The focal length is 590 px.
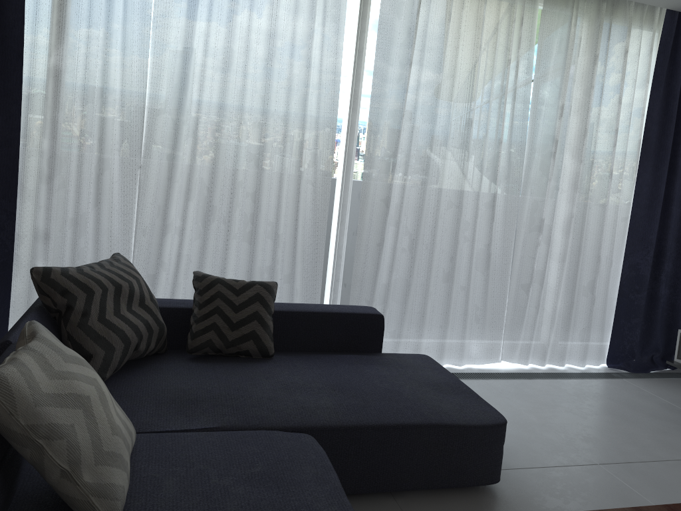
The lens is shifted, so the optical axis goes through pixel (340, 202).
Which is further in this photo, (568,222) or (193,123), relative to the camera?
(568,222)

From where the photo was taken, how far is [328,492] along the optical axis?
5.57 ft

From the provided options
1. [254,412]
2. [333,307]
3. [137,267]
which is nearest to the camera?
[254,412]

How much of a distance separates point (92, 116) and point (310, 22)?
1.34 meters

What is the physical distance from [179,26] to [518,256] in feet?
8.51

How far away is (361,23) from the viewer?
364 cm

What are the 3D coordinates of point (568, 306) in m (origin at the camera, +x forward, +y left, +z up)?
(4.09, -1.59, -0.72)

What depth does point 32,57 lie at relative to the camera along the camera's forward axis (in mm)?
3075

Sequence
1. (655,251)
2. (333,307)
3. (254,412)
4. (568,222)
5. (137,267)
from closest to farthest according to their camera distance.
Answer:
(254,412), (333,307), (137,267), (568,222), (655,251)

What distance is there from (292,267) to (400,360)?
94cm

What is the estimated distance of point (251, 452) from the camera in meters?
1.85

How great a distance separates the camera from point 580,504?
2.34m

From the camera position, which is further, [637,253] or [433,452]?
[637,253]

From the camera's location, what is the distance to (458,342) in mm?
3875

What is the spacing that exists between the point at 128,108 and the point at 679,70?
368 cm

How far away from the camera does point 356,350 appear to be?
9.95 feet

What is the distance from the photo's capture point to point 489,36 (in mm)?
3776

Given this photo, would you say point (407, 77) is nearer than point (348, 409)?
No

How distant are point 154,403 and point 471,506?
1.26 meters

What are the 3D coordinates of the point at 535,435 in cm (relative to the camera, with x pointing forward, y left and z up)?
(295, -98, -117)

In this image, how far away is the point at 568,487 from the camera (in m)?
2.46

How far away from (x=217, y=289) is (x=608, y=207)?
287 cm

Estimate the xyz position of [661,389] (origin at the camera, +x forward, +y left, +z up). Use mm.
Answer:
(3874, -2116, -1229)
